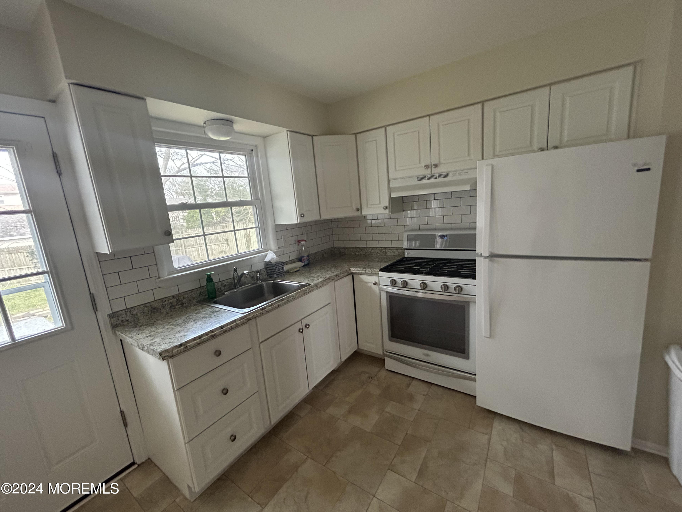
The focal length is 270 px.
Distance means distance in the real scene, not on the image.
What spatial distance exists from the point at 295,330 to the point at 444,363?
45.9 inches

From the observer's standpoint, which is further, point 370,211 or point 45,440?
point 370,211

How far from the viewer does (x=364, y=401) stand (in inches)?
82.1

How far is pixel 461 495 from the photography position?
1378 millimetres

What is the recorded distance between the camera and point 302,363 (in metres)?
2.02

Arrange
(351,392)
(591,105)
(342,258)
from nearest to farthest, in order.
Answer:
(591,105)
(351,392)
(342,258)

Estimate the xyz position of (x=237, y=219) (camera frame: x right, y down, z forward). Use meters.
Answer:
(-0.86, -0.31, 2.30)

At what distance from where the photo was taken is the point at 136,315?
1627mm

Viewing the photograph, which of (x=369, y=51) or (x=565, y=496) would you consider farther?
(x=369, y=51)

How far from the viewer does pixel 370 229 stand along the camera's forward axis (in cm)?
290

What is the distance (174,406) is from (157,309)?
0.65 meters

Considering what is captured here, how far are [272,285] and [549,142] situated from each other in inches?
86.1

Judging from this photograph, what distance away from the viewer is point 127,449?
165 cm

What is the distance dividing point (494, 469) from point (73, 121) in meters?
2.75

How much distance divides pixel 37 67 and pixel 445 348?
2.85 m

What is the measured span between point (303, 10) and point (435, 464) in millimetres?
2501

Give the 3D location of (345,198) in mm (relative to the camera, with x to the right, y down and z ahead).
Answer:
(42, -545, 2611)

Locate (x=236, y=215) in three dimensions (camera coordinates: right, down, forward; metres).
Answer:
(-0.87, -0.34, 2.29)

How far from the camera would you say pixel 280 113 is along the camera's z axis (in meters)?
2.16

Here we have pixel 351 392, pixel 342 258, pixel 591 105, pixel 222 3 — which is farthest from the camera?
pixel 342 258

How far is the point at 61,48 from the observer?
1.17 meters

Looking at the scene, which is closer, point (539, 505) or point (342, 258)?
point (539, 505)

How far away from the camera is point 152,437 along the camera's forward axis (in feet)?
5.24
